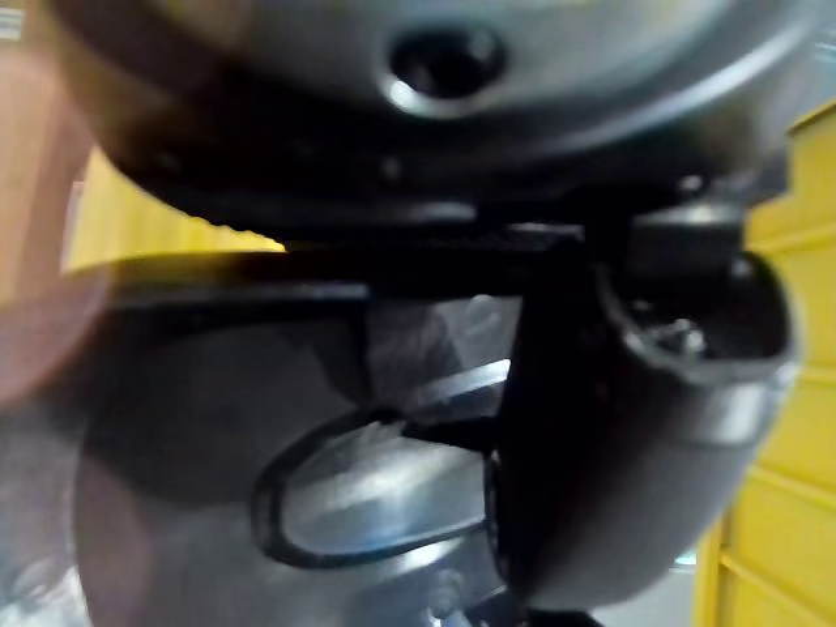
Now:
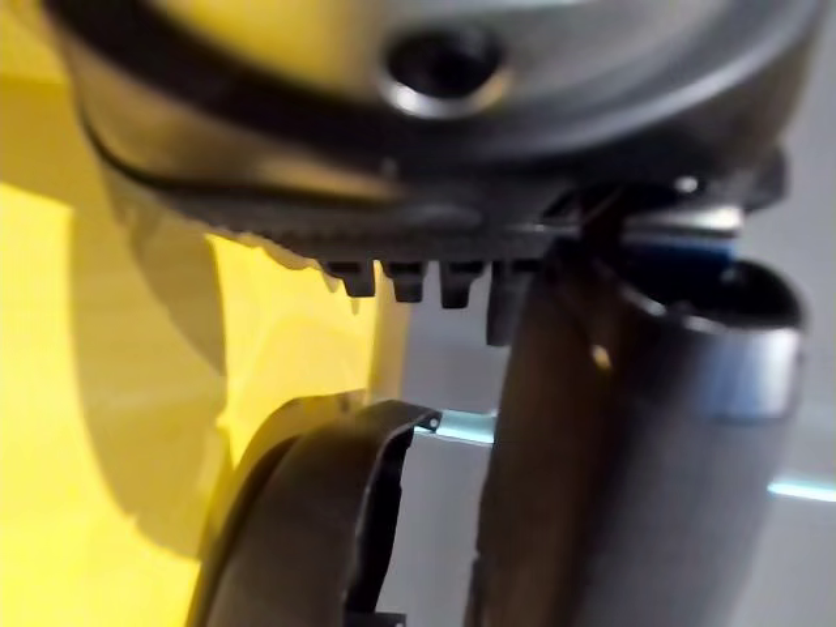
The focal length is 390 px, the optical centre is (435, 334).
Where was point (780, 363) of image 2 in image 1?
moved
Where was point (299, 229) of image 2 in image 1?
on the gripper
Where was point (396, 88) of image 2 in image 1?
moved
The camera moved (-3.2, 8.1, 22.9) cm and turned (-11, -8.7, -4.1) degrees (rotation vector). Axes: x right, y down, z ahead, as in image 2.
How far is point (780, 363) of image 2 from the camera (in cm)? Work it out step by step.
Same point in image 1: it moved, so can't triangulate
Depth ≈ 4.0 cm
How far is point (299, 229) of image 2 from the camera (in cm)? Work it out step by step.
Same point in image 1: it moves with the camera, so can't triangulate
Depth ≈ 6.2 cm
